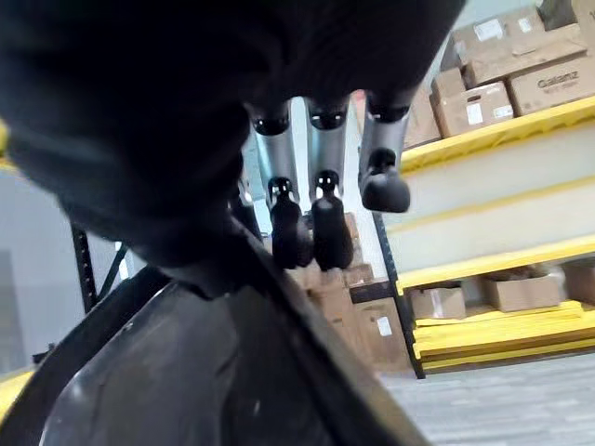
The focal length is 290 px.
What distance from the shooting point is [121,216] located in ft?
0.242

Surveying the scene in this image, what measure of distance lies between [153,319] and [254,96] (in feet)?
0.321

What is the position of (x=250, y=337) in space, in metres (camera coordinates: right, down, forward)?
(-0.010, 0.031, 0.090)

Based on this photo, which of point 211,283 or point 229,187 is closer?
point 229,187

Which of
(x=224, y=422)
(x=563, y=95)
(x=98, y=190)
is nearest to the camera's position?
(x=98, y=190)

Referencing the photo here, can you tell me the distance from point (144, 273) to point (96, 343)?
3.5 centimetres

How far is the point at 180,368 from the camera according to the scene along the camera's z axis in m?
0.101

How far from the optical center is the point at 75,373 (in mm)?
117

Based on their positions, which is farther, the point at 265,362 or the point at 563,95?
the point at 563,95

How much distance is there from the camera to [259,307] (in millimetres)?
93

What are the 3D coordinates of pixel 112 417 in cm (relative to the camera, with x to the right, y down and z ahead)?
(-5.9, 6.3, 10.1)

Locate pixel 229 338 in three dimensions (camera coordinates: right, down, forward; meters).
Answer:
(-0.017, 0.033, 0.095)

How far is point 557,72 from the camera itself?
1.155 meters

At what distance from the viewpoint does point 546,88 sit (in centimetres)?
117.5

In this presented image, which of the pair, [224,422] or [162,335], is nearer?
[224,422]

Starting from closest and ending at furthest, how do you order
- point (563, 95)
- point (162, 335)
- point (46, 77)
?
point (46, 77) → point (162, 335) → point (563, 95)

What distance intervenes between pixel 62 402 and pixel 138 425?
0.033 m

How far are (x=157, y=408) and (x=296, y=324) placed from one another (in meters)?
0.060

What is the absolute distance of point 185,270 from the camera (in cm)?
9.3

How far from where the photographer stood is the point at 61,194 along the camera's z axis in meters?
0.071

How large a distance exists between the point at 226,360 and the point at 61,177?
0.067 m

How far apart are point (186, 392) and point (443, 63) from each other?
1711 mm

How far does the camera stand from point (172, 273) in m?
0.094
